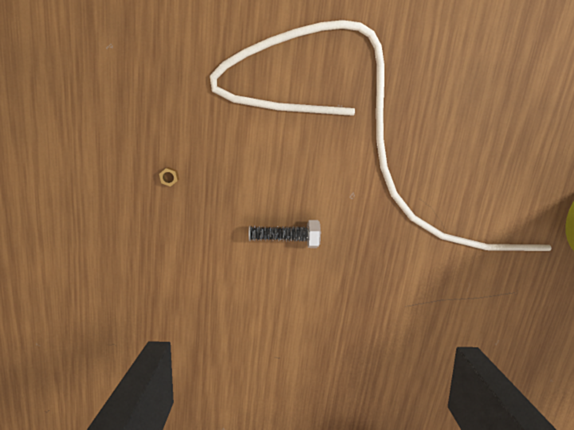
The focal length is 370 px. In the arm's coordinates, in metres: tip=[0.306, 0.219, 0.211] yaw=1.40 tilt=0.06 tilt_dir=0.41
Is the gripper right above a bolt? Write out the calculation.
Bolt: at (289, 233)
Where the gripper would land: (290, 232)
Error right in the image ≈ -0.001 m
Error up in the image ≈ -0.001 m
Image right, in the arm's axes = (cos(yaw), sin(yaw)) = (cos(1.40), sin(1.40)) = (0.170, 0.985)
Image up, in the arm's axes = (-sin(yaw), cos(yaw)) = (-0.985, 0.170)
Move = error right × image right + error up × image up = -0.001 × (0.170, 0.985) + (-0.001) × (-0.985, 0.170) = (0.001, -0.001) m
New position = tip + move = (0.306, 0.219) + (0.001, -0.001) = (0.307, 0.218) m
Distance to move = √(0.001² + (-0.001)²) = 0.001 m
Lined up (within 0.02 m)? 0.001 < 0.02, so yes
